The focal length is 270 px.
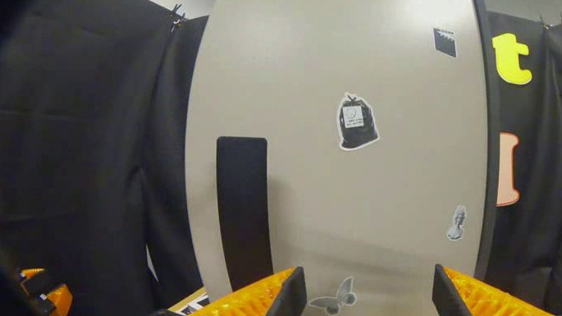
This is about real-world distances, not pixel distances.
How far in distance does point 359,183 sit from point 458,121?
0.159m

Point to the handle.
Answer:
(243,212)

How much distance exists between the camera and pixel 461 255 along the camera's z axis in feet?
0.840

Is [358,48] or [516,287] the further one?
[516,287]

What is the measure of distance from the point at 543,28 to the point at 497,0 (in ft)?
0.922

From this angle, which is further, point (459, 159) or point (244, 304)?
point (459, 159)

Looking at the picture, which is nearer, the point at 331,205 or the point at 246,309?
the point at 246,309

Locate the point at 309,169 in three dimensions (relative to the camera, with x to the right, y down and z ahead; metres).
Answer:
(0.022, 0.010, 0.200)

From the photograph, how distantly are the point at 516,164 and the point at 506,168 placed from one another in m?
0.053

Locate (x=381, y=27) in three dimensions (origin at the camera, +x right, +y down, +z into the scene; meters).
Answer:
(0.088, -0.149, 0.217)

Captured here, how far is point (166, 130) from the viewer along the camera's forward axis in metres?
0.825

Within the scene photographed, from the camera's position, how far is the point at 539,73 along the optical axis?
625mm

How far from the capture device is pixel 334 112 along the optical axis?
20.5cm

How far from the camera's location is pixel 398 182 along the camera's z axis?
22.5 centimetres

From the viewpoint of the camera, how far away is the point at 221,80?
178mm

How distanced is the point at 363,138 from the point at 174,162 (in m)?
0.730

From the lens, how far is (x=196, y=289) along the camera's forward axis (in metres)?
0.788

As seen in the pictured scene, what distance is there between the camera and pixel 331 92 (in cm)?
20.4
